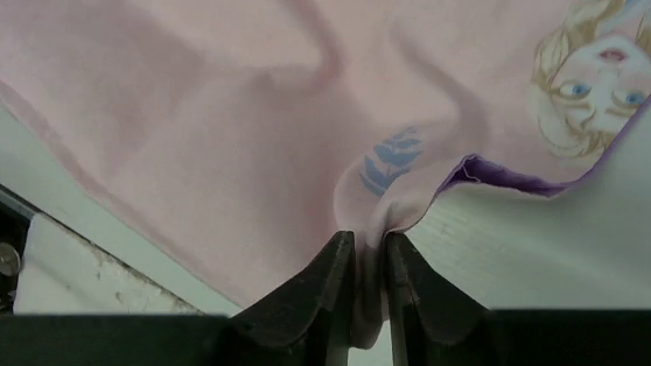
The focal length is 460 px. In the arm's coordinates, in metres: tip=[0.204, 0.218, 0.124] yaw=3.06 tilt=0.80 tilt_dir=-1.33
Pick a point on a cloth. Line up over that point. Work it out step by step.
Cloth: pixel (263, 76)
Going straight down, the gripper lands at: (369, 240)
Offset right in the picture ≈ -0.106 m
Offset up in the picture ≈ 0.068 m
Picture right, in the arm's axes = (cos(yaw), sin(yaw)) = (cos(3.06), sin(3.06)) = (-0.997, 0.082)
Picture up, in the arm's axes = (-sin(yaw), cos(yaw)) = (-0.082, -0.997)
Move = offset right · picture right + offset up · picture up = -0.106 · (-0.997, 0.082) + 0.068 · (-0.082, -0.997) = (0.100, -0.076) m
New position = tip + move = (0.204, 0.218) + (0.100, -0.076) = (0.304, 0.142) m
Length of the move = √(0.100² + (-0.076)²) = 0.126 m
Lined up before the move (within 0.02 m)? 0.126 ≥ 0.02, so no
